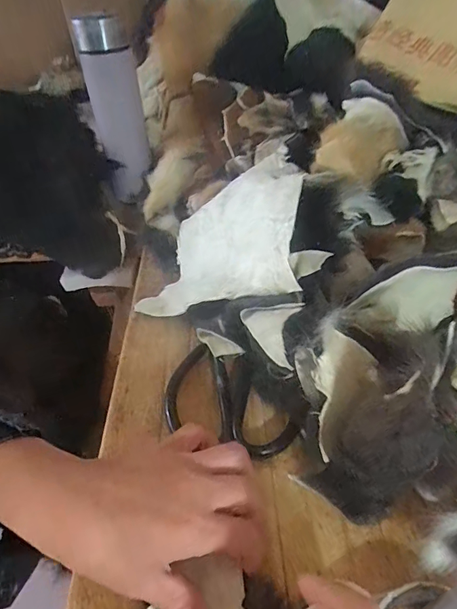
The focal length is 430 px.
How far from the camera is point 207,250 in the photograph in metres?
0.416

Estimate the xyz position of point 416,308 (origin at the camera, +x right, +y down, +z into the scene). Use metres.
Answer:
(0.152, 0.003, 0.344)

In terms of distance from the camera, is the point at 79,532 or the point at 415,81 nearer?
the point at 79,532

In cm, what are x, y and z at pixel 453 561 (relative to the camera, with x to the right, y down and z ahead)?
(13.3, 15.2, 25.2)

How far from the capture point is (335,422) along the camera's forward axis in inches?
11.54

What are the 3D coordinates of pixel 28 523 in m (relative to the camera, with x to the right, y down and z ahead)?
(-0.100, 0.110, 0.213)

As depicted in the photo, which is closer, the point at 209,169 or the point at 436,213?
the point at 436,213

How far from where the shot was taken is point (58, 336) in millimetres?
772

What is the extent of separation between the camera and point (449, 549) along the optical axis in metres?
0.254

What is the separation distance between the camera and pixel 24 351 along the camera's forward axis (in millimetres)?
792

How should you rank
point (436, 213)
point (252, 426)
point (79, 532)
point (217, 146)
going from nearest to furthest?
point (79, 532)
point (252, 426)
point (436, 213)
point (217, 146)

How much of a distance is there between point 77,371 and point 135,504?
0.653 m

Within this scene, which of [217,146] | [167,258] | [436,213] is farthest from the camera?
[217,146]

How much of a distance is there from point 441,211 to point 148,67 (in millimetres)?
532

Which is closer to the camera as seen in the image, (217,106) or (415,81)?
(415,81)

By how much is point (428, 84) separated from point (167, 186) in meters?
0.319

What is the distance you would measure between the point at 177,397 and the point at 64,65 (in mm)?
952

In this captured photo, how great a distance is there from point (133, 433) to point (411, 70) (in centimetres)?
48.1

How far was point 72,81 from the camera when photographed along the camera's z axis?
3.628 ft

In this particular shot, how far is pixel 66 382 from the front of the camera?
82.9 cm

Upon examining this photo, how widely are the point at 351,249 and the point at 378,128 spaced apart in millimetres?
119

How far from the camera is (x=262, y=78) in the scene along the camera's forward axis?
1.805ft

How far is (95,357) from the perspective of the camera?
808mm
